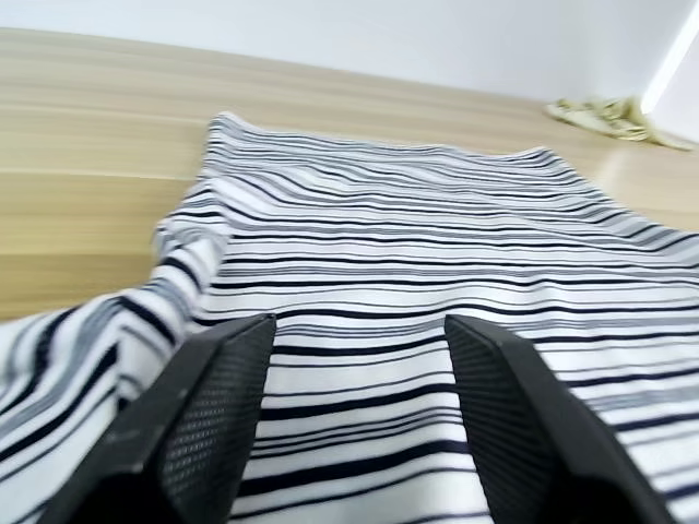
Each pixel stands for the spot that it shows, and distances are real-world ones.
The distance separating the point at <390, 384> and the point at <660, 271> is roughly 23.3 cm.
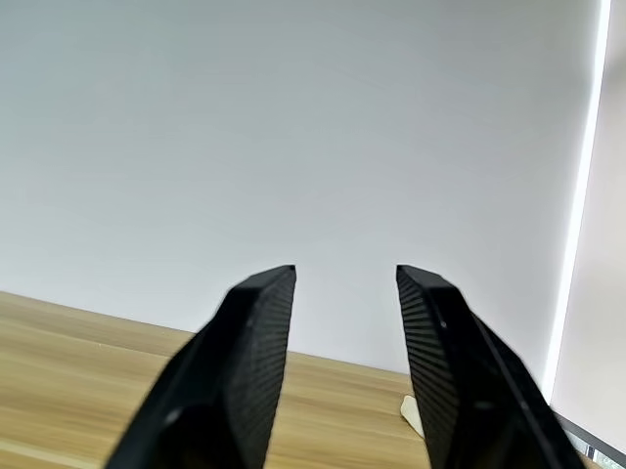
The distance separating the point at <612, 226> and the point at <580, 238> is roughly 6.9 cm.
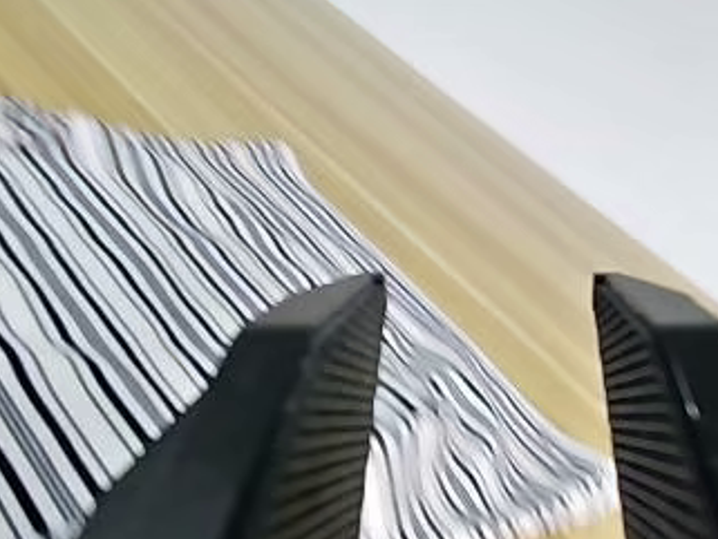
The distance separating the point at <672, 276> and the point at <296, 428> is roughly 63.7 cm.
